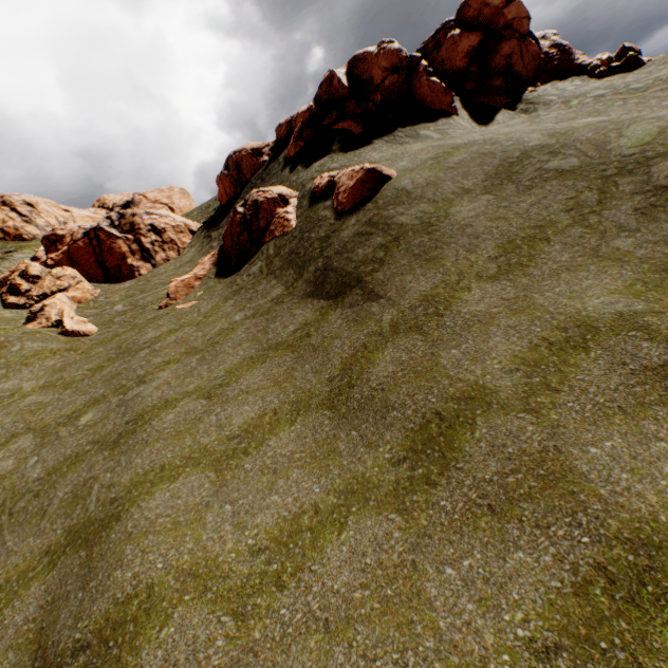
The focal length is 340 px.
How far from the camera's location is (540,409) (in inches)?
248

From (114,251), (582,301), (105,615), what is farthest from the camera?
(114,251)

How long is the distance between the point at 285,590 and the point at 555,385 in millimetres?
6080

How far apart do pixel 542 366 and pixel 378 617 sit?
5.47 meters

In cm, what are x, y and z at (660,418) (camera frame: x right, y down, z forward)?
(550, 142, 570)

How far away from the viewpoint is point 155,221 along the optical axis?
29.6 m

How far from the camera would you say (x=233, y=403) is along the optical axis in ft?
32.3

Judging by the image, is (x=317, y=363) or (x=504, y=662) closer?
(x=504, y=662)

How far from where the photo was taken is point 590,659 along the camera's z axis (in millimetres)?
3879

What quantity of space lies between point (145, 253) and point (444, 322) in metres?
27.8

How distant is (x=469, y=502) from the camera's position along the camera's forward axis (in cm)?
560

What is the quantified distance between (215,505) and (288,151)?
23.6 meters

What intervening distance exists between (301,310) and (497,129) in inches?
626

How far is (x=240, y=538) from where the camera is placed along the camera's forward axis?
6357 mm

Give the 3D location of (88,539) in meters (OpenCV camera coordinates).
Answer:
(-5.46, 4.57, 7.54)

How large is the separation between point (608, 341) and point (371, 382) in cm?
501

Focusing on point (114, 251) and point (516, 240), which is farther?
point (114, 251)

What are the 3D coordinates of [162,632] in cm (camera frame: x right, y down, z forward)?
(-261, 454, 516)

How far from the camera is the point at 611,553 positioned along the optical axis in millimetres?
4446

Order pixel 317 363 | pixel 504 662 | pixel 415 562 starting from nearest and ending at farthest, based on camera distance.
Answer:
pixel 504 662 → pixel 415 562 → pixel 317 363

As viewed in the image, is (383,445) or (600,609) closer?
(600,609)

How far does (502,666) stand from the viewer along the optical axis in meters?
4.02

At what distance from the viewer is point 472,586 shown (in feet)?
15.6
